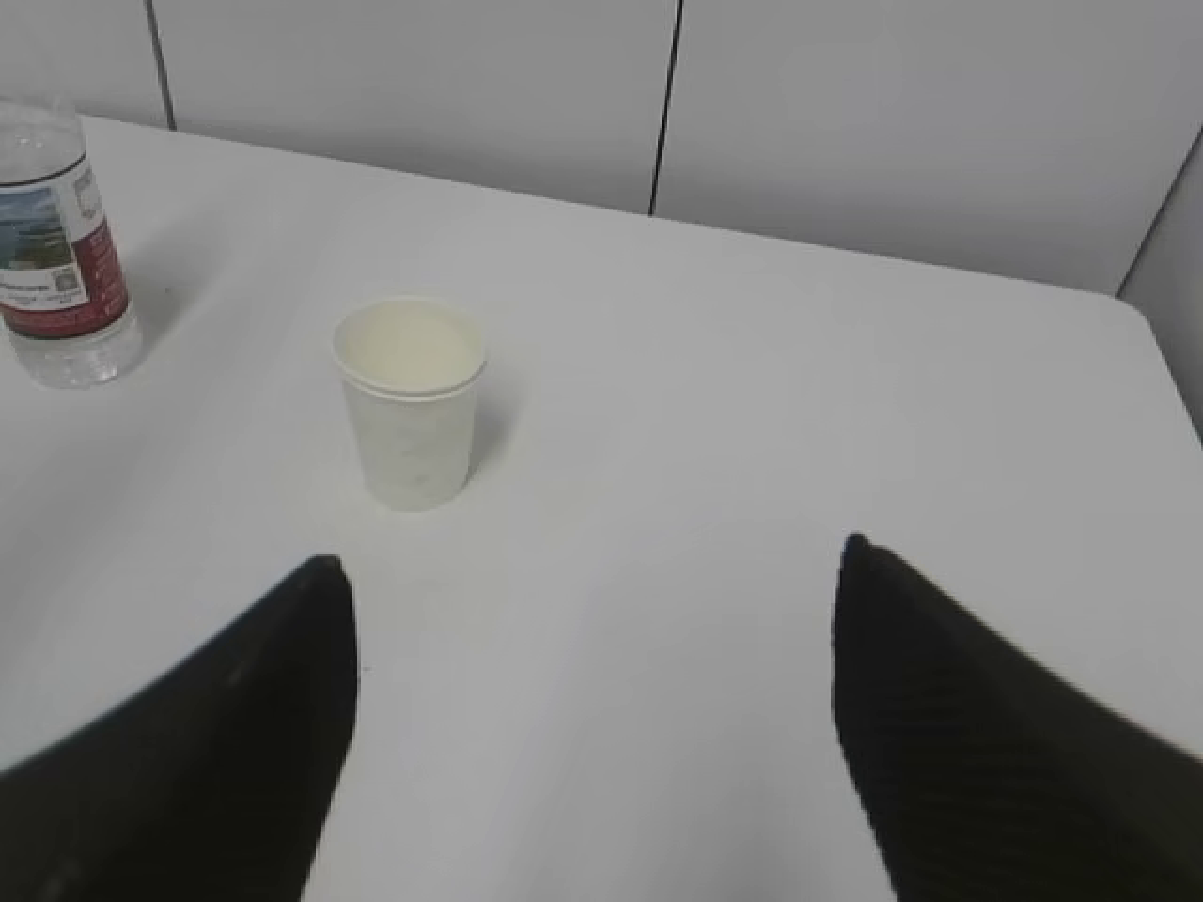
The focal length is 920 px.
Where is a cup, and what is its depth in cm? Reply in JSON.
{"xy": [410, 403], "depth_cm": 41.3}
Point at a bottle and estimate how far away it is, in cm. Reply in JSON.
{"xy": [59, 254], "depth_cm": 46.4}
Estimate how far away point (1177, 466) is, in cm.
55.1
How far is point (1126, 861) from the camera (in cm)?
6.1
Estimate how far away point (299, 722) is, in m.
0.097
